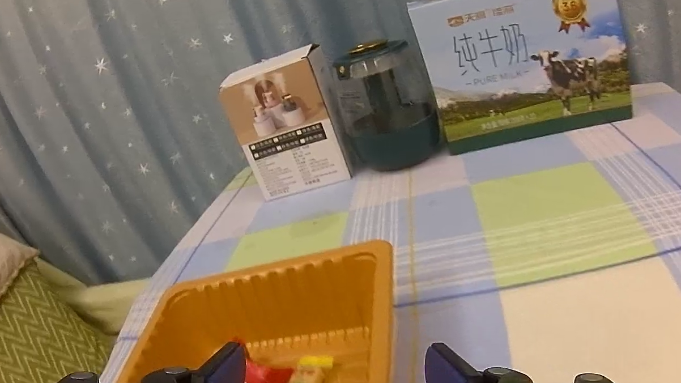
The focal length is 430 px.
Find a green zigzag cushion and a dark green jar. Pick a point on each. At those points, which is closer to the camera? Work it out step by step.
Green zigzag cushion: at (32, 339), depth: about 84.5 cm
Dark green jar: at (388, 111), depth: about 52.5 cm
Depths: 52.5 < 84.5
Closer to the camera: dark green jar
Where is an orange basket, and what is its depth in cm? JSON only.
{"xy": [328, 303], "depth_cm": 34.7}
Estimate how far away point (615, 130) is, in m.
0.454
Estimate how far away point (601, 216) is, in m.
0.345
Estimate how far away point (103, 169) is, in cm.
98.4
